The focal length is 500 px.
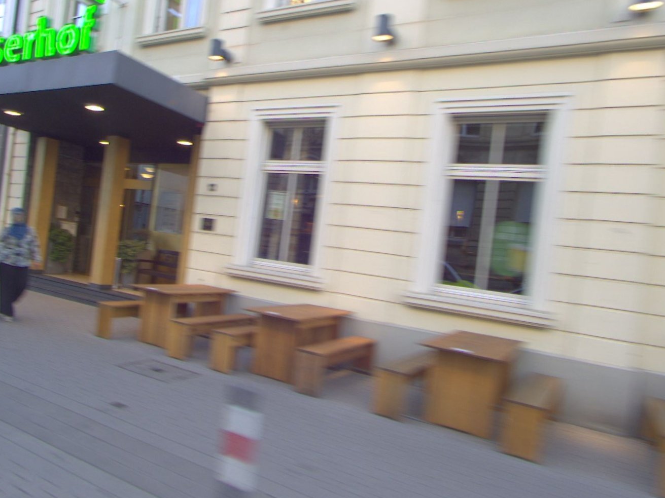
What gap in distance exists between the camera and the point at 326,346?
6684 mm

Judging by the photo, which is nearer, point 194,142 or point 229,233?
point 229,233

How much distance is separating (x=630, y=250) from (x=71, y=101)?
26.0 feet

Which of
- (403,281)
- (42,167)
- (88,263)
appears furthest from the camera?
(88,263)

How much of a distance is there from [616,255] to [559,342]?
3.53 ft

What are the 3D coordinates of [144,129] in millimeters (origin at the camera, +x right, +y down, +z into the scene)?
(-3512, -2145, 9140)

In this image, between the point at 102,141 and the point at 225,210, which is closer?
the point at 225,210

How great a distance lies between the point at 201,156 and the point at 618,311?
6.33 metres

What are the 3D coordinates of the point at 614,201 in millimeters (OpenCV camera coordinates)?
(2997, -487, 5590)

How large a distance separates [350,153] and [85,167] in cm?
830

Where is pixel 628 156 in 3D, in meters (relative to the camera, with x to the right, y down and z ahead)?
(3.13, -0.94, 5.56)

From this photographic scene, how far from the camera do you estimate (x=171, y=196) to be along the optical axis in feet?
35.0

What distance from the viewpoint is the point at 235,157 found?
26.1 ft

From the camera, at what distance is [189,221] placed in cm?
859

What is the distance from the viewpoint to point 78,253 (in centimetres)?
1232

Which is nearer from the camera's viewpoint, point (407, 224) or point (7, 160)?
point (407, 224)

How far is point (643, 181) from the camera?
5.49m

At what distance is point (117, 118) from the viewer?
8.46 m

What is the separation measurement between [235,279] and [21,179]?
256 inches

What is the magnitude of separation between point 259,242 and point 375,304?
7.81 feet

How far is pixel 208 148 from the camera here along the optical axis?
8.21m

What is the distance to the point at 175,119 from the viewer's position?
8124 mm

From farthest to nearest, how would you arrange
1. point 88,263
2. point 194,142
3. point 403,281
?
point 88,263 > point 194,142 > point 403,281
